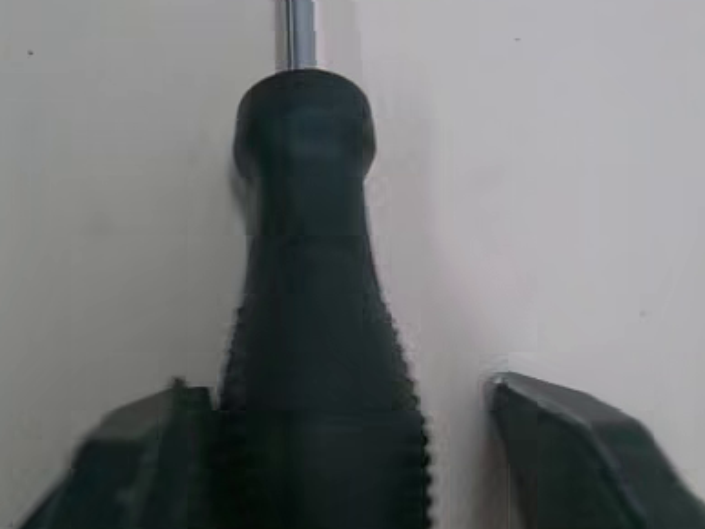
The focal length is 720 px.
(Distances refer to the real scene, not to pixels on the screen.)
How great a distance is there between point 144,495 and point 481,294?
0.061 m

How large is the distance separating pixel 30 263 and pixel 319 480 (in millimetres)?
61

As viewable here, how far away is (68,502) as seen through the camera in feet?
0.200

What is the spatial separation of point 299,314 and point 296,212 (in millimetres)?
15

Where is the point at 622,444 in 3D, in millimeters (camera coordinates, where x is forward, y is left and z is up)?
(69, -26, -17)

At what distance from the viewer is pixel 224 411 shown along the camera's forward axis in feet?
0.265

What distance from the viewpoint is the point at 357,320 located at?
8.4 cm

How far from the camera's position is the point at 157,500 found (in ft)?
0.211

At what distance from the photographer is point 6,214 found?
110mm

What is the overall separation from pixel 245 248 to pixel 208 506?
0.139 ft

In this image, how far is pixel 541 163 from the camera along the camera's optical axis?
0.386 feet

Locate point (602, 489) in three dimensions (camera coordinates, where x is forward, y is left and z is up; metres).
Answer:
(0.065, -0.023, -0.021)

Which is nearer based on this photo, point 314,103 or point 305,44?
point 314,103

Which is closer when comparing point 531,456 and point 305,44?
point 531,456

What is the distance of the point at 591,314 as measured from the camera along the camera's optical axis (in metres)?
0.107

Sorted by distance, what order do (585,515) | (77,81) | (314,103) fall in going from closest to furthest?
(585,515) → (314,103) → (77,81)

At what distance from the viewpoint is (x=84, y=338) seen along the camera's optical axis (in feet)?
0.333

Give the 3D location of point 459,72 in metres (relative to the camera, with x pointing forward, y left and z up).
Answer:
(0.125, -0.018, 0.032)

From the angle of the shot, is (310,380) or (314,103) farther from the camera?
(314,103)

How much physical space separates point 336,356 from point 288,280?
0.011 meters

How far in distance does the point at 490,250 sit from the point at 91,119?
68 mm

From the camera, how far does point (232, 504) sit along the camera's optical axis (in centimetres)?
7.7

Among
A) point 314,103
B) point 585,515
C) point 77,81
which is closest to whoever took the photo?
point 585,515
